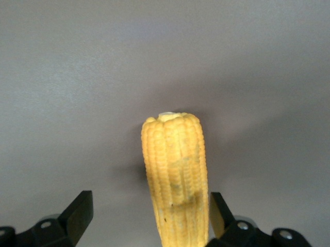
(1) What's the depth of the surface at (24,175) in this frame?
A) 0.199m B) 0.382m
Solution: A) 0.199m
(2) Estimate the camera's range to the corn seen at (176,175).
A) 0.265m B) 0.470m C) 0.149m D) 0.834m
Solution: C) 0.149m
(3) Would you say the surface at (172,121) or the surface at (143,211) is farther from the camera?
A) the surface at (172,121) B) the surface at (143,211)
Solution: B) the surface at (143,211)
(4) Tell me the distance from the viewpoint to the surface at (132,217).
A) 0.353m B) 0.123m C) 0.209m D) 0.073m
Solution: C) 0.209m
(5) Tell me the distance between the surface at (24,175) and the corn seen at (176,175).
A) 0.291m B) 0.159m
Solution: B) 0.159m
